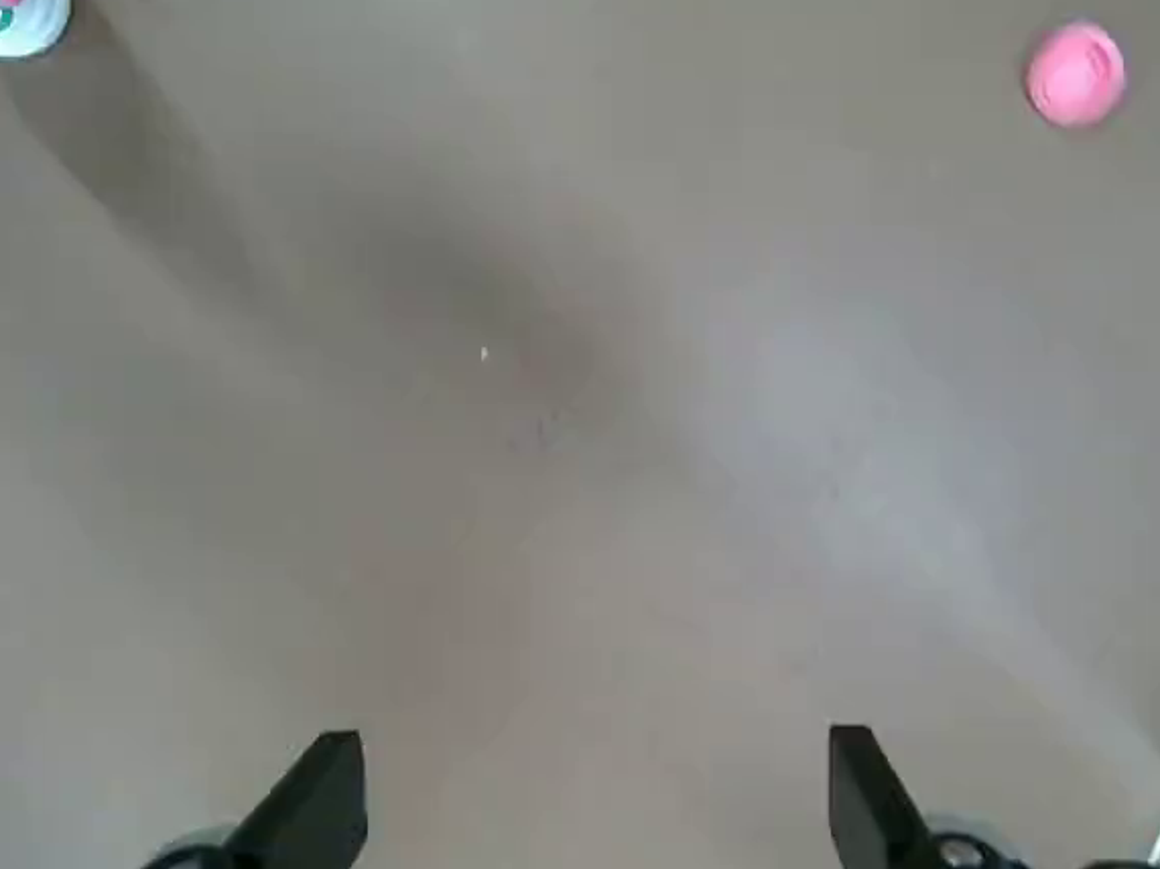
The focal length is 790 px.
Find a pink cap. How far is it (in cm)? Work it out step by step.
Location: (1073, 72)
Endpoints: (1052, 31), (1098, 122)
Size in the image = sqrt((1098 - 1052)^2 + (122 - 31)^2) = 102 px
True size ≈ 4.9 cm
Depth = focal length * true size / size in the image = 790 * 4.9 / 102 = 38.0 cm
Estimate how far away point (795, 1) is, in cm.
38.2
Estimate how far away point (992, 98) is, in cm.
38.8
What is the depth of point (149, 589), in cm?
44.2
